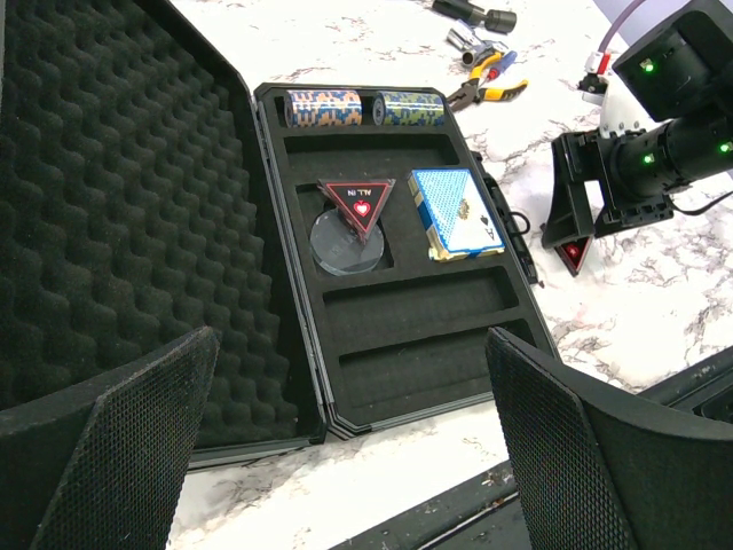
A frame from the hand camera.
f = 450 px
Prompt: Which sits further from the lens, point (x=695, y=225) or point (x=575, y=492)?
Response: Point (x=695, y=225)

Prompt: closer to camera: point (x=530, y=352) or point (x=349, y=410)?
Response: Point (x=530, y=352)

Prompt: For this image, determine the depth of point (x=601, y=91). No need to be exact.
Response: Approximately 0.45 m

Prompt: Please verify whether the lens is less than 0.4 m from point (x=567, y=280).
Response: No

